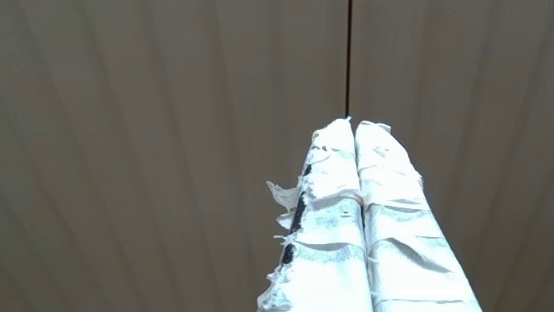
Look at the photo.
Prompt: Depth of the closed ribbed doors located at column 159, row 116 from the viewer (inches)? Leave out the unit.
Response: 17.4

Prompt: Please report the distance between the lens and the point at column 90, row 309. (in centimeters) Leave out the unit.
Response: 64.7

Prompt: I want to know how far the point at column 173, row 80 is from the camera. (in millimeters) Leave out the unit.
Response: 416

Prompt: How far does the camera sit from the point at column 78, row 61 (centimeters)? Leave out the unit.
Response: 40.8

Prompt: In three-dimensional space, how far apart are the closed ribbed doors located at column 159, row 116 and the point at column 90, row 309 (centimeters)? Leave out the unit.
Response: 33.0

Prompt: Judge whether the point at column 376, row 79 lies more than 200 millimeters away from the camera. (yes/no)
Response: Yes.

